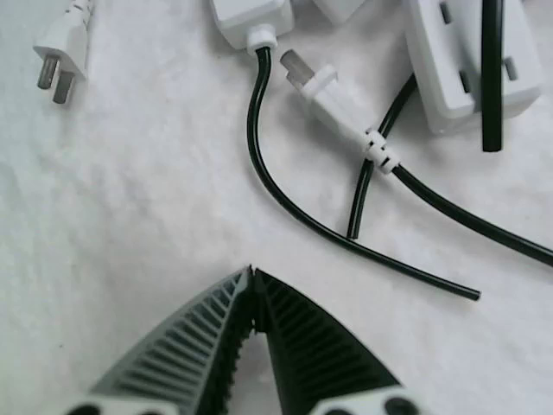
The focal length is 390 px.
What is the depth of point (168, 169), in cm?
14.4
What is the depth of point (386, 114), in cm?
12.4
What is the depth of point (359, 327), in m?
0.124
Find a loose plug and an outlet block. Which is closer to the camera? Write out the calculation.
Loose plug: at (63, 53), depth ~ 14.2 cm
Outlet block: at (471, 56), depth ~ 10.7 cm
Comparison: 10.7 < 14.2
Closer: outlet block
